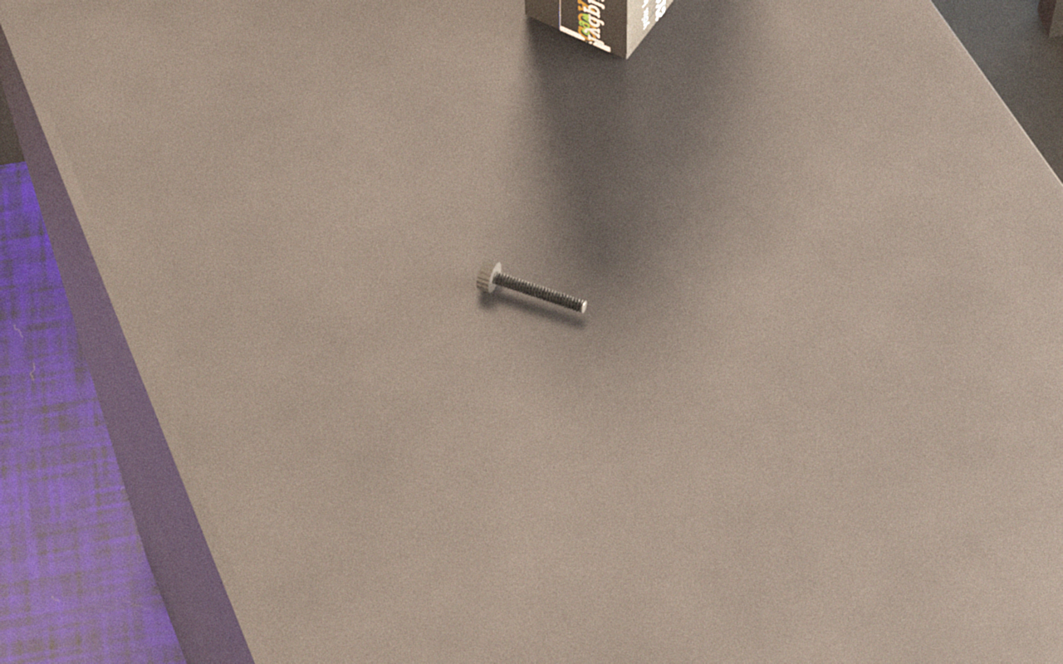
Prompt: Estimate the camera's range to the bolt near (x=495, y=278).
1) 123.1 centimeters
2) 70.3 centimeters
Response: 2

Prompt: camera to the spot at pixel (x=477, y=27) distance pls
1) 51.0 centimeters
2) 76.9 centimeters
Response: 2

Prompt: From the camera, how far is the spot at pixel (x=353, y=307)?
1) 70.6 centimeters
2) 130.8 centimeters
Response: 1

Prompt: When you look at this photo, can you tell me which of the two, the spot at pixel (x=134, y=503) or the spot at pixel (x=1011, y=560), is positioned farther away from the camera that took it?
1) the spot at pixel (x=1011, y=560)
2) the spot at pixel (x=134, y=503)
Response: 2

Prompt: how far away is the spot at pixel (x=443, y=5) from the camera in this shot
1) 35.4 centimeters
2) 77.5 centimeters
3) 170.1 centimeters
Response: 2

